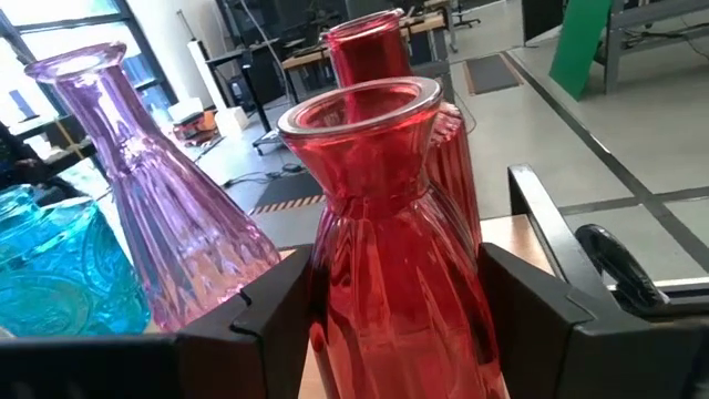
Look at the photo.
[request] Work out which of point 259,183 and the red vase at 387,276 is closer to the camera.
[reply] red vase at 387,276
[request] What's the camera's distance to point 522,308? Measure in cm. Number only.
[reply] 7.7
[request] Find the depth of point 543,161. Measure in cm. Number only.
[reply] 216.7
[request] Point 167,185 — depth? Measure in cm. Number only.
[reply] 14.8
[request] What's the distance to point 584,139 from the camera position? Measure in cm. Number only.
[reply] 224.5
